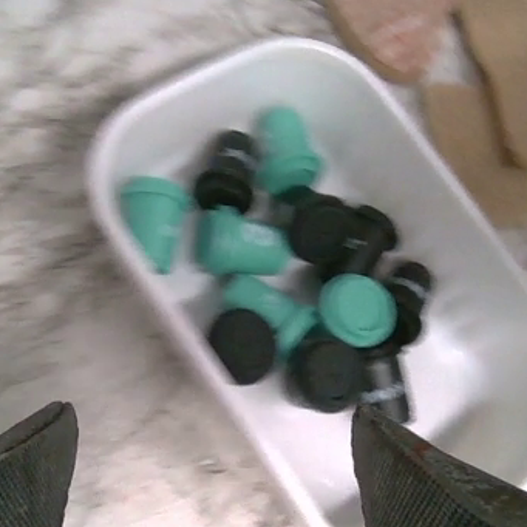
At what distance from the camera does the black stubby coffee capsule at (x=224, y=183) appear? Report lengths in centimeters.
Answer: Roughly 30.3cm
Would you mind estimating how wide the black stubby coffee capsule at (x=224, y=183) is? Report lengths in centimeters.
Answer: Roughly 2.5cm
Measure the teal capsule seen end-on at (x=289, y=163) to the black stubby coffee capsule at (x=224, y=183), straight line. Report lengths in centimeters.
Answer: Roughly 4.1cm
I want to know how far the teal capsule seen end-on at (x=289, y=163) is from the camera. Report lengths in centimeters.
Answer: Roughly 31.9cm
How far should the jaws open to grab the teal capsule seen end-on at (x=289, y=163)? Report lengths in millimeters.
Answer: Roughly 27mm
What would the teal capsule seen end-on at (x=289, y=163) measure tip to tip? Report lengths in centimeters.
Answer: Roughly 4.5cm
